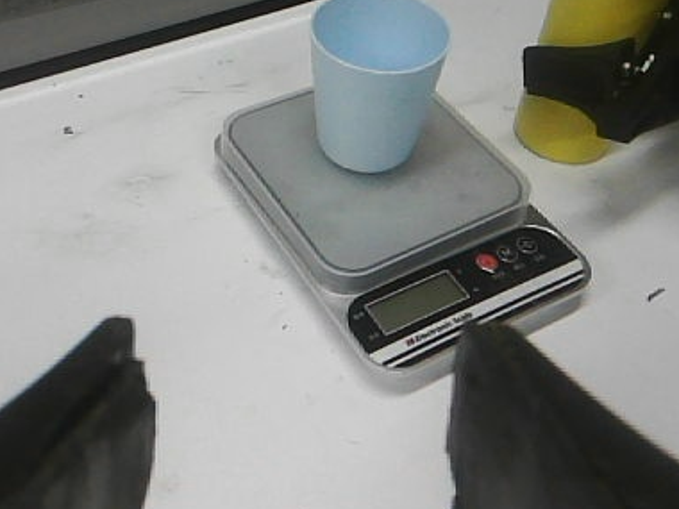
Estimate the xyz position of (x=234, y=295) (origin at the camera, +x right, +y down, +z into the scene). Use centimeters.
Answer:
(-5.8, 2.3, 48.5)

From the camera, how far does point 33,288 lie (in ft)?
1.566

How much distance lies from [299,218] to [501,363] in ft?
1.226

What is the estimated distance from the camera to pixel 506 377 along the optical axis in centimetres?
10.5

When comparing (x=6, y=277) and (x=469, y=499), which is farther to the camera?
(x=6, y=277)

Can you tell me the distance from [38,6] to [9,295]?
0.654 ft

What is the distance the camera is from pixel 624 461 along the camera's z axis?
8.4 cm

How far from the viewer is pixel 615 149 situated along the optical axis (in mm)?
594

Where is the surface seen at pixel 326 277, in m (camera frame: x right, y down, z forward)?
(-0.007, 0.012, 0.462)

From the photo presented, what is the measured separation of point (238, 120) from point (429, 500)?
0.245m

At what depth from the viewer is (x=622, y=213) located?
1.809 feet

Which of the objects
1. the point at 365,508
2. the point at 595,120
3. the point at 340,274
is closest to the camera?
the point at 365,508

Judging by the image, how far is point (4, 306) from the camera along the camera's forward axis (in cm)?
46.8

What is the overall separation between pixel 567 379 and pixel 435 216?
0.388 metres

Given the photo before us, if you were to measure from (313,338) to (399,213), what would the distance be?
83mm

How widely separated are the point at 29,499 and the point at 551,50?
478 millimetres

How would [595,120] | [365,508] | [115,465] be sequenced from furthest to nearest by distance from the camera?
[595,120] > [365,508] > [115,465]

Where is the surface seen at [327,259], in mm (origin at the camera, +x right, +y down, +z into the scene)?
(-6, 3, 460)

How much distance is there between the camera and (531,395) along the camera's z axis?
0.098 metres

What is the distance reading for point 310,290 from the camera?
1.613 ft

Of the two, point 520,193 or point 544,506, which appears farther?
point 520,193

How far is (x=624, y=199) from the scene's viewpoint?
0.560 meters

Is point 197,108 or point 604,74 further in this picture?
point 197,108
